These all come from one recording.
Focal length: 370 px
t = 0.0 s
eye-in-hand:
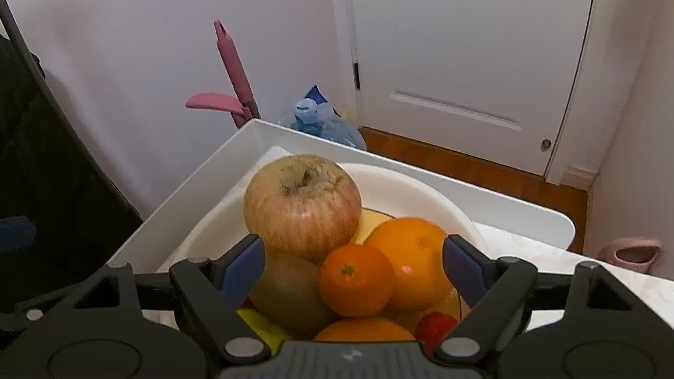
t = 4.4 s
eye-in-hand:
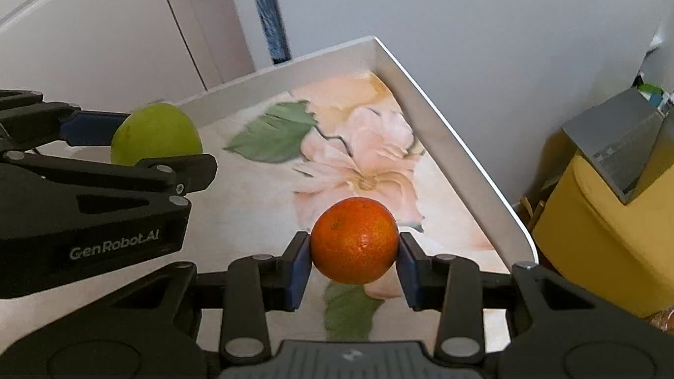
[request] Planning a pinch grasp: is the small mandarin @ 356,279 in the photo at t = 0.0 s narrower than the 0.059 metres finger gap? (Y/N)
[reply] Y
